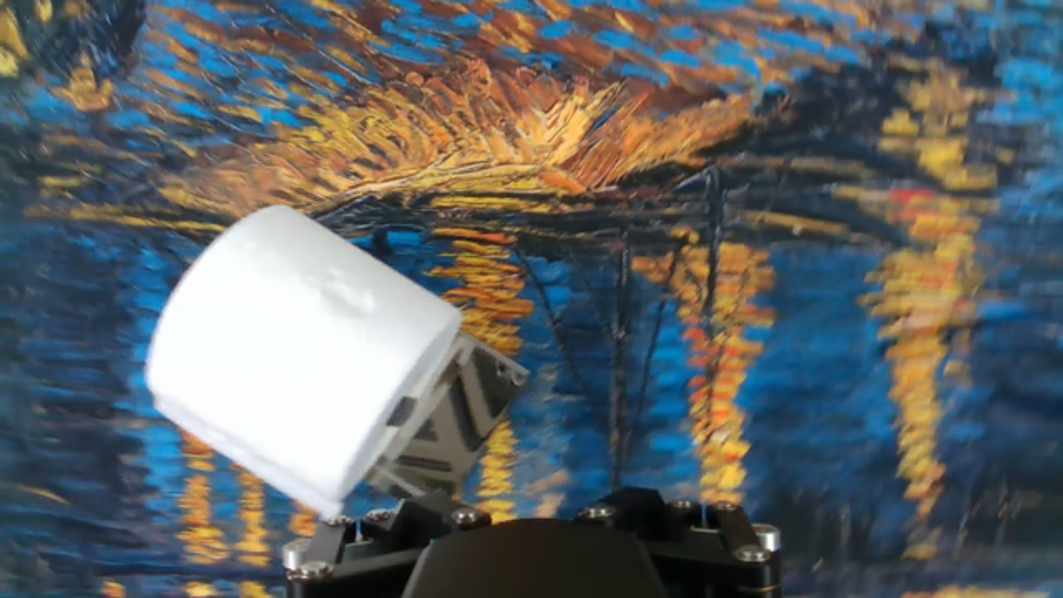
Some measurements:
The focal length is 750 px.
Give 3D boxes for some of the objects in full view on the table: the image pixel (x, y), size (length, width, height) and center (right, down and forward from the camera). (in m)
1. white paper roll: [286, 348]; [0.124, 0.112, 0.118]; [-0.111, 0.032, 0.394] m

